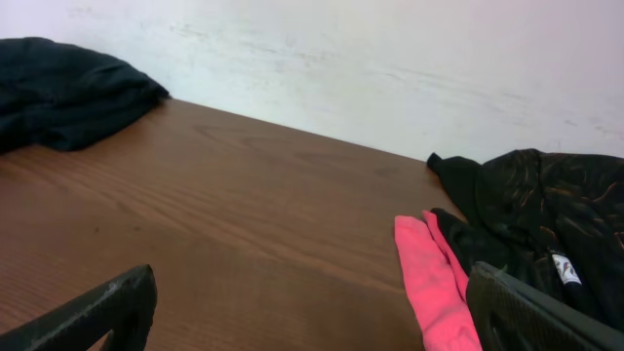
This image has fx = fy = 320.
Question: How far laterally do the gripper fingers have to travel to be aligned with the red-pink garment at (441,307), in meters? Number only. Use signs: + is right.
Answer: 0.125

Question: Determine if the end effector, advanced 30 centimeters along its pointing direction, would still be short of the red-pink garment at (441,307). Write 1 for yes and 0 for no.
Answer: 0

